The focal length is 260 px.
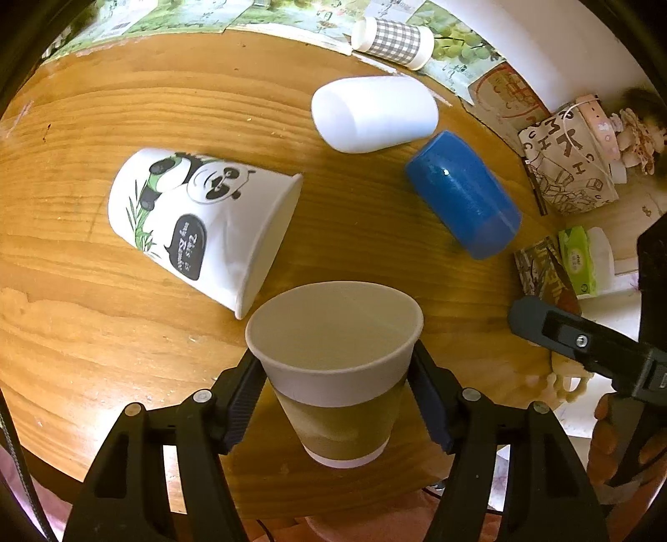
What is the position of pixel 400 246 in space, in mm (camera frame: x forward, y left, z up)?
(191, -51, 25)

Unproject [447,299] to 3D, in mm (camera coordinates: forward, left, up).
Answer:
(203, -97, -17)

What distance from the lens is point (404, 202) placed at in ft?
0.654

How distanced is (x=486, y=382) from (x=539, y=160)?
1.314 ft

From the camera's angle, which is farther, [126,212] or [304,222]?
[304,222]

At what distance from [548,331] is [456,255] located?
144mm

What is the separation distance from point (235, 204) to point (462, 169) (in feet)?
0.529

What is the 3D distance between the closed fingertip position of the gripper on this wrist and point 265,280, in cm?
5.6

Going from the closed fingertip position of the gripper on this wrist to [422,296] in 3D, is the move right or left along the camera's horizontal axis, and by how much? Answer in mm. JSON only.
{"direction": "right", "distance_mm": 70}

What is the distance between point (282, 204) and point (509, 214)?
0.182 meters

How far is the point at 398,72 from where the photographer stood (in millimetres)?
238

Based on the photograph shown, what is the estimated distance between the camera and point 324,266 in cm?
16.5

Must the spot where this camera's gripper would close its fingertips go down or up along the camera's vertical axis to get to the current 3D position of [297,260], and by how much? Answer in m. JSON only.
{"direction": "up", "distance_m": 0.046}

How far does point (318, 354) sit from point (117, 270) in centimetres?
13.4

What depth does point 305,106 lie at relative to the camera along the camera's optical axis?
0.587 ft

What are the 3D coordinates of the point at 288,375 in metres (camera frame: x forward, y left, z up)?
(0.077, 0.015, -0.031)

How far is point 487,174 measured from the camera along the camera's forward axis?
0.550ft

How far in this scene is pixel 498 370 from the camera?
0.732 ft

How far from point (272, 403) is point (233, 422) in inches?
3.17

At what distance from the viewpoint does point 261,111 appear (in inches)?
6.44

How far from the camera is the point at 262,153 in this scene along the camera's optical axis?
0.160m

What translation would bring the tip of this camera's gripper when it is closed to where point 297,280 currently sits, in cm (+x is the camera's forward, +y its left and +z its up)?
(2.7, 2.2, 3.4)

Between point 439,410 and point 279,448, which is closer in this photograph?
point 439,410

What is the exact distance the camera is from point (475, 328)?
8.41 inches

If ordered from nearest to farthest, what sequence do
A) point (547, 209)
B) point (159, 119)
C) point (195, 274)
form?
point (195, 274), point (159, 119), point (547, 209)

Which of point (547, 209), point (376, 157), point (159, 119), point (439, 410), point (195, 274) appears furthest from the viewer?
point (547, 209)

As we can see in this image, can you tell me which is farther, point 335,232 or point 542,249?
point 542,249
